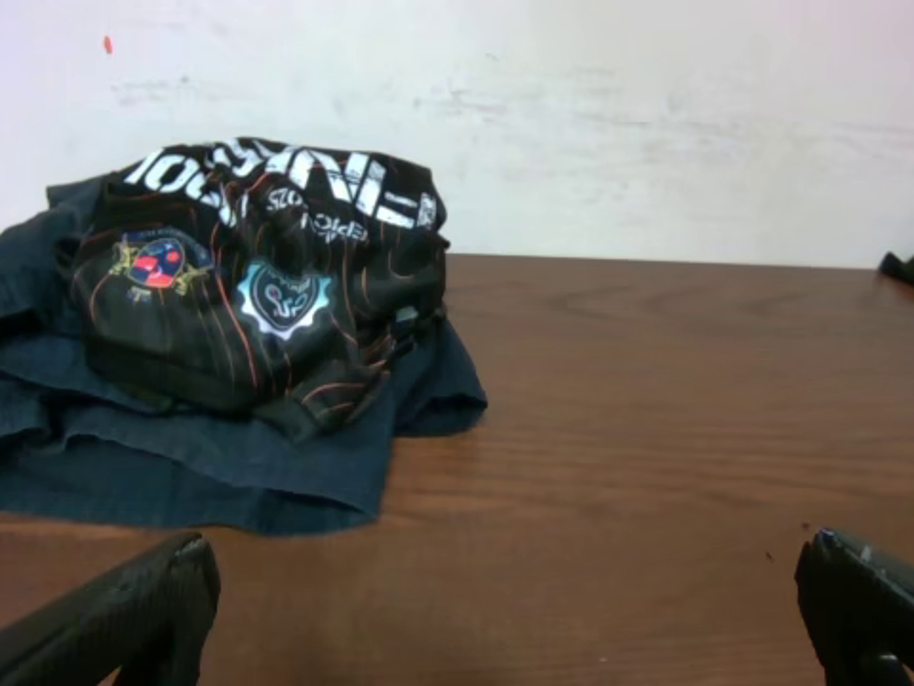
the cloth at (39,441) left or right of hand	left
fingers to the cloth at (39,441) forward along the gripper's axis	18 cm
